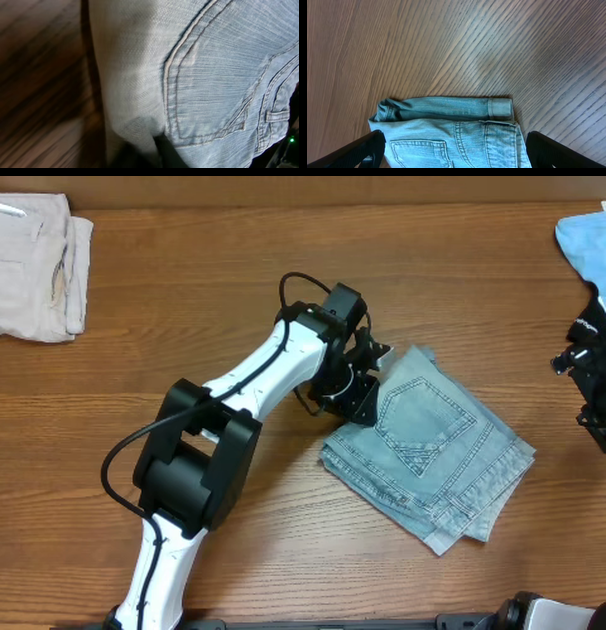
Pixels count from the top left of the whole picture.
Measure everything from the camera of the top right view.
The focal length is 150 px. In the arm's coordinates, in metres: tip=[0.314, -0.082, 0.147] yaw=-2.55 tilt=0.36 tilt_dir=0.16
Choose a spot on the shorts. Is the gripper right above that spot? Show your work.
Shorts: pixel (446, 131)
Spot straight below the gripper: (488, 79)
Gap right in the image ≈ -0.057 m
Gap up in the image ≈ -0.083 m
Image right, in the arm's axes = (cos(yaw), sin(yaw)) = (cos(-2.55), sin(-2.55)) = (-0.830, -0.558)
Image up, in the arm's axes = (-sin(yaw), cos(yaw)) = (0.558, -0.830)
Move = gap right × image right + gap up × image up = -0.057 × (-0.830, -0.558) + (-0.083) × (0.558, -0.830) = (0.001, 0.101) m
New position = tip + move = (0.314, -0.082) + (0.001, 0.101) = (0.315, 0.019) m
Length of the move = √(0.001² + 0.101²) = 0.101 m
Lined up (within 0.02 m)? 0.101 ≥ 0.02, so no
